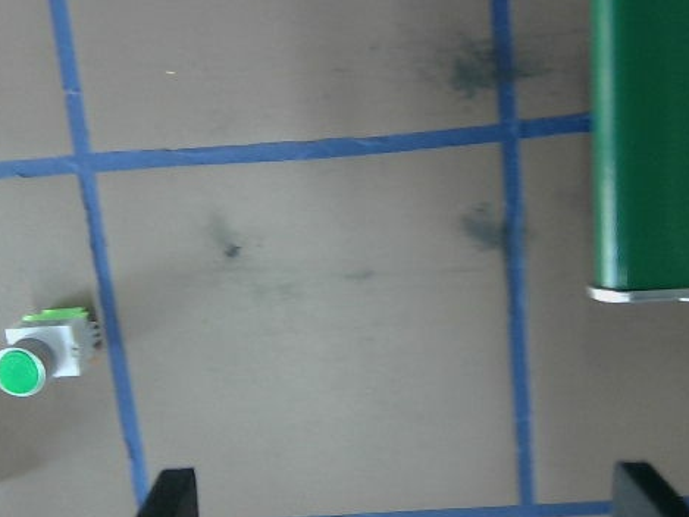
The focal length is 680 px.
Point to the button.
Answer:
(33, 360)

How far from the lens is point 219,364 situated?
1.373ft

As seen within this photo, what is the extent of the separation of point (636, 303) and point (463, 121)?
14.9 centimetres

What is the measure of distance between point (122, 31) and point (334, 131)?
130 millimetres

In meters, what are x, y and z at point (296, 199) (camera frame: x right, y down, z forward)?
(-0.028, -0.034, 0.392)

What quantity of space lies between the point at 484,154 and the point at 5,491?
37.0 cm

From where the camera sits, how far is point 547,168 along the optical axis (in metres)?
0.382

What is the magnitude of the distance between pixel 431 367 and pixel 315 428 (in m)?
0.082

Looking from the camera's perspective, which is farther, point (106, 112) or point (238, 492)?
point (238, 492)

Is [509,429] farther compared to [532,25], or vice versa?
[509,429]

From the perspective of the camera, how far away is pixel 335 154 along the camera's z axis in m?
0.385

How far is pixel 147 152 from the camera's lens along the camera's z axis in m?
0.389

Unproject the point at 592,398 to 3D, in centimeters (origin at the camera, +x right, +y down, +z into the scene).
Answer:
(15.0, 8.5, 41.4)

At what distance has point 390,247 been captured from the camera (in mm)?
397

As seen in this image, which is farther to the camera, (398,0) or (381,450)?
(381,450)

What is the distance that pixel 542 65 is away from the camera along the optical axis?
1.210 feet

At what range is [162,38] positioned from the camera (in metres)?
0.374

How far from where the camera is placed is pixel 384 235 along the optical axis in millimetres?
395
